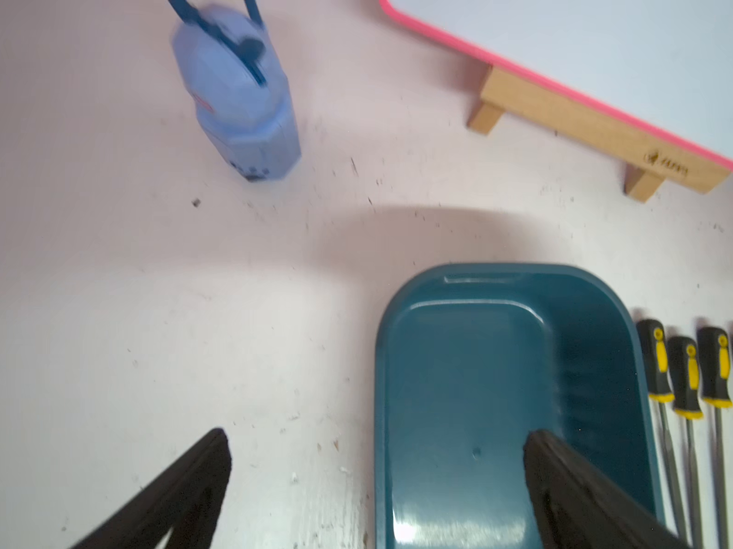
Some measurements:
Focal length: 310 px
The fingertips would come level with the wooden easel located at [656, 160] after a forward move of 17.2 cm.
In the wrist camera image, pointing straight at the wooden easel located at [656, 160] requires the gripper to move up.
The lateral offset of the wooden easel located at [656, 160] from the gripper fingertips is 20.4 cm right.
